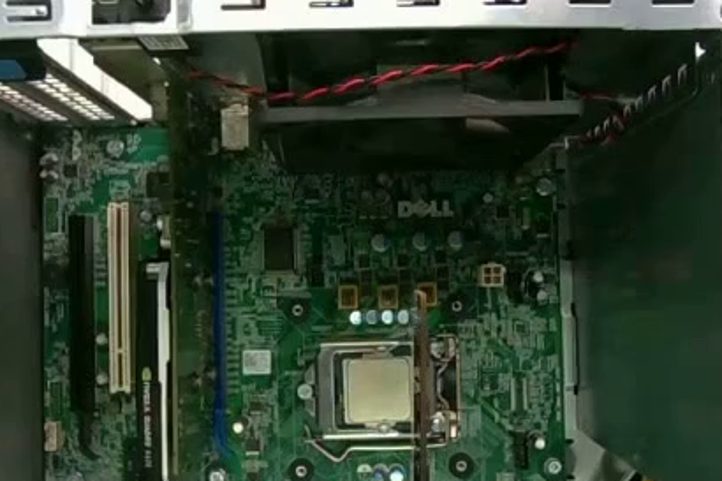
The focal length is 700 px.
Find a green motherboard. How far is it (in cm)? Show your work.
Location: (235, 298)
Edges: (44, 375), (562, 375)
Size in pixels = 562 - 44 = 518 px
True size ≈ 24.4 cm
Depth = focal length * true size / size in pixels = 700 * 24.4 / 518 = 33.0 cm
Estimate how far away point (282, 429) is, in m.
0.33
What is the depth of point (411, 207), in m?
0.33
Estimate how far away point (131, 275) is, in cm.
31.7
